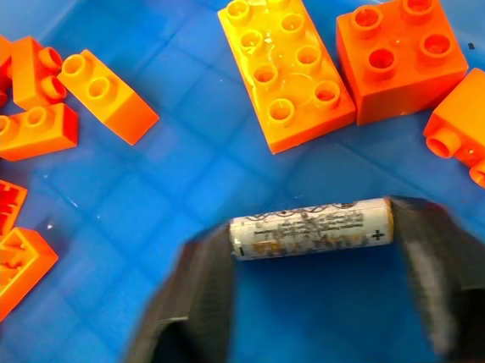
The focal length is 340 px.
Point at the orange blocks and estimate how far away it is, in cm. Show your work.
Pixel: (287, 73)
Endpoints: (243, 81), (326, 49)
Size in the image = √((326 − 243)² + (81 − 49)²) = 89 px
Physical size ≈ 2.9 cm
Distance from the camera = focal length × physical size ÷ size in the image = 340 × 2.9 ÷ 89 = 11.1 cm
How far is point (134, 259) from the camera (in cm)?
12.0
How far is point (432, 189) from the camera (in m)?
0.104
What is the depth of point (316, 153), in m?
0.113
